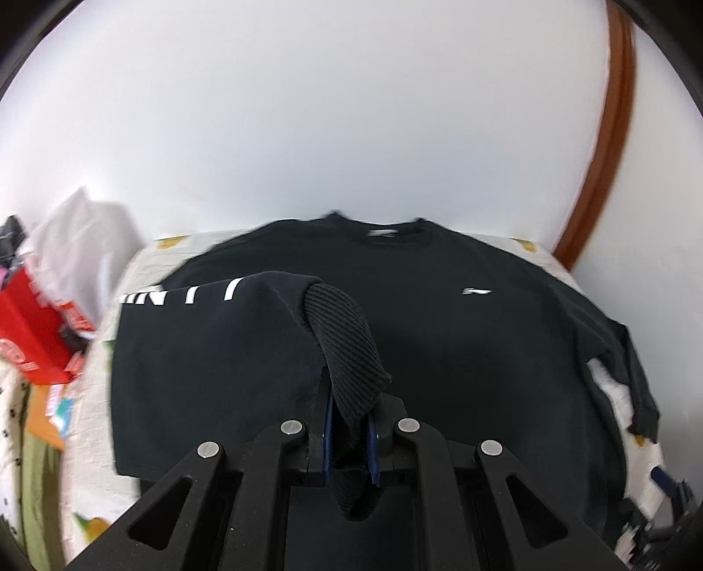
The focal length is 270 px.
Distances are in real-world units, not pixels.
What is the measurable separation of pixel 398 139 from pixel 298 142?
168mm

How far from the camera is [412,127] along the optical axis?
378mm

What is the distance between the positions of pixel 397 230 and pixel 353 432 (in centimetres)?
40.1

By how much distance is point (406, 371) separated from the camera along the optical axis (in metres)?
0.25

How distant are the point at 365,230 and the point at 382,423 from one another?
0.39 metres

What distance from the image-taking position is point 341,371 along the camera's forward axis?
8.8 centimetres

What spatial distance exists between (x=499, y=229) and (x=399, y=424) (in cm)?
62.6

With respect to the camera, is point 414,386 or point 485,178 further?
point 485,178

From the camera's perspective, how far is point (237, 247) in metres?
0.35

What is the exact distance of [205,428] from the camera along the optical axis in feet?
0.54

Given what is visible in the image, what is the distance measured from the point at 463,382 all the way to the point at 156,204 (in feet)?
1.84

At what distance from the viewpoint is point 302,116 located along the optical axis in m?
0.34

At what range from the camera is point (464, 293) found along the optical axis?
346 mm

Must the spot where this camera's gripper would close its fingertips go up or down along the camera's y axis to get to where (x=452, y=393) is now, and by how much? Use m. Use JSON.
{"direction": "down", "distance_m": 0.050}

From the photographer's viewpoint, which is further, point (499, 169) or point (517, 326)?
point (499, 169)

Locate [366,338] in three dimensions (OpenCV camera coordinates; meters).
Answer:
(0.006, 0.011, 0.091)

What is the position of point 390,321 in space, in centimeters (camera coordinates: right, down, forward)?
(4.5, 1.8, 29.2)

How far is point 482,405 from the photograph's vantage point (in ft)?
0.74

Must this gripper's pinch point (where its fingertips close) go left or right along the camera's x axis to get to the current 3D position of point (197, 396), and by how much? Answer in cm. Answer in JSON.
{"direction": "left", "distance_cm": 11.6}

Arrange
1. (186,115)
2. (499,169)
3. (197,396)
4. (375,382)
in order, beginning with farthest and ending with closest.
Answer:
1. (499,169)
2. (186,115)
3. (197,396)
4. (375,382)

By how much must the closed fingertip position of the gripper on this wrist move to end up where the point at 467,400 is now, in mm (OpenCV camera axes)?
(115, 57, 100)

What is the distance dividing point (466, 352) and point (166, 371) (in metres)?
0.29

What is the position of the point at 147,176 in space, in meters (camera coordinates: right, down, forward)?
(-0.361, -0.230, 0.341)

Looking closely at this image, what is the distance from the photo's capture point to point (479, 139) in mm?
398

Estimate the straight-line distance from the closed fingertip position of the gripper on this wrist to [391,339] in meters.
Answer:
0.15

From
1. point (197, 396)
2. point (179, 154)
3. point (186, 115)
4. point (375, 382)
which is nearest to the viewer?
point (375, 382)

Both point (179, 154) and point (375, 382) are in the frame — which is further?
point (179, 154)
